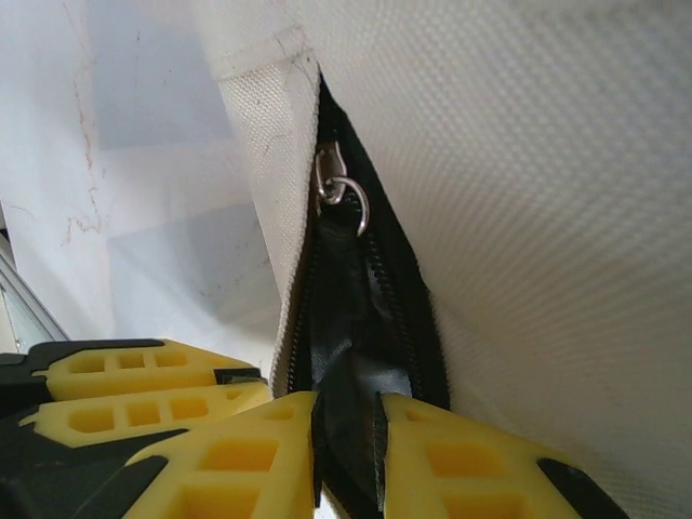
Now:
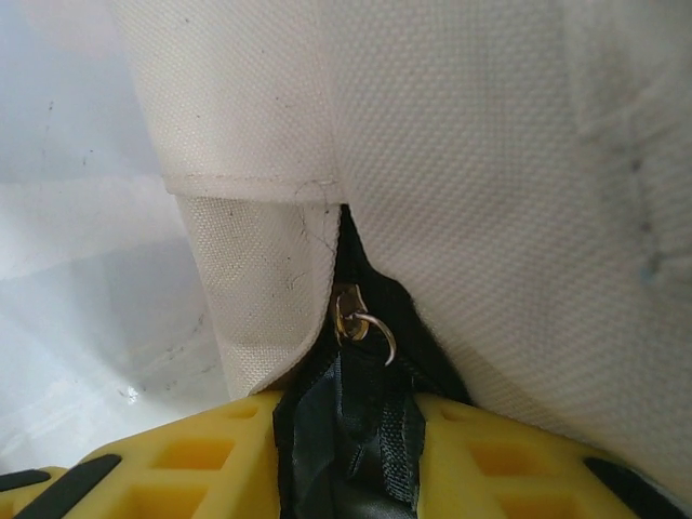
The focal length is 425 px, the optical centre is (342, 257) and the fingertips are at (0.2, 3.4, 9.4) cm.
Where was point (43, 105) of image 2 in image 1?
[133, 36]
